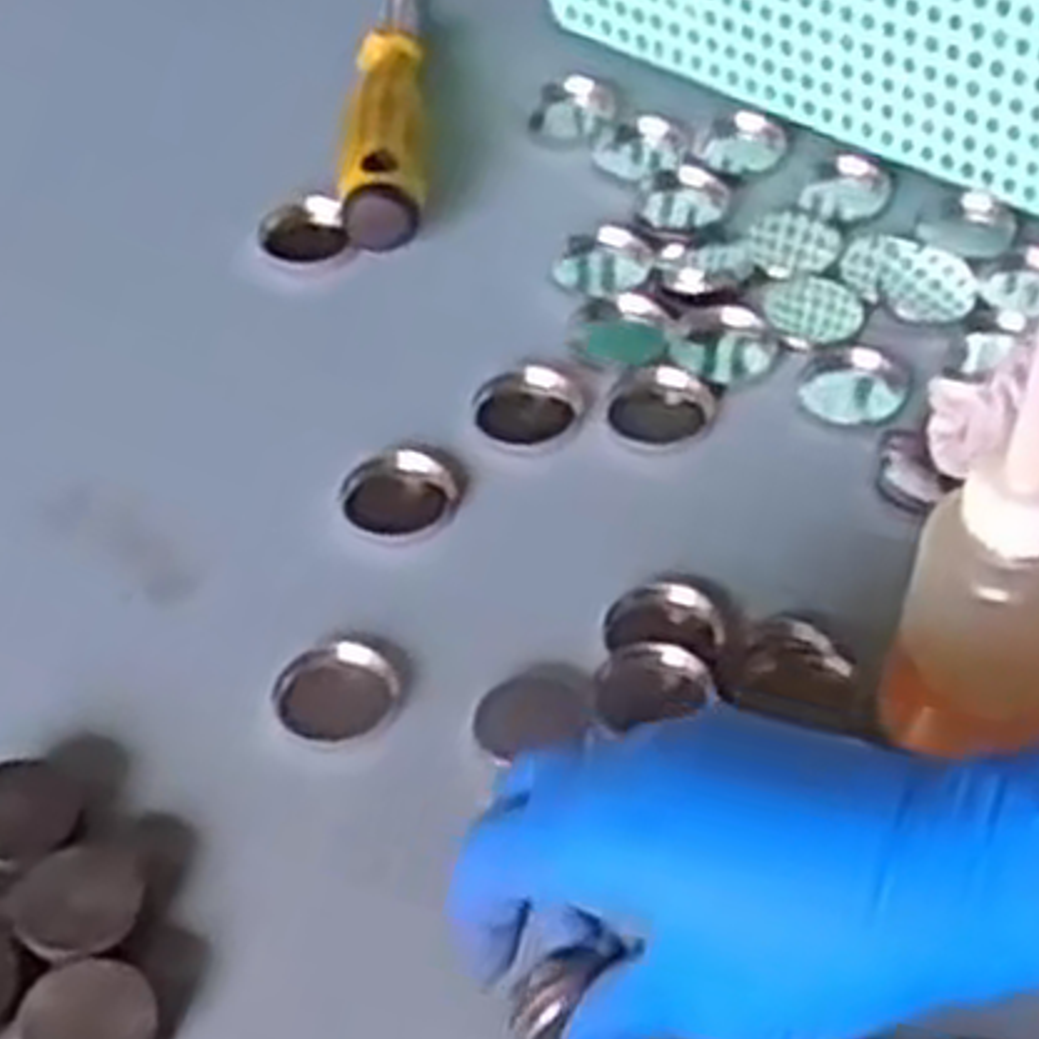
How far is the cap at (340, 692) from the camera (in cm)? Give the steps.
Endpoints: (271, 690), (409, 690)
Actual size ≈ 3.8 cm
Size in pixels = 409 - 271 = 138 px
Focal length ≈ 2000 px
Depth = focal length × actual size / size in pixels = 2000 × 3.8 / 138 = 55.1 cm
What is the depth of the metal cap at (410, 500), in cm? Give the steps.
Endpoints: (338, 492), (465, 492)
Actual size ≈ 3.8 cm
Size in pixels = 465 - 338 = 127 px
Depth = focal length × actual size / size in pixels = 2000 × 3.8 / 127 = 59.8 cm
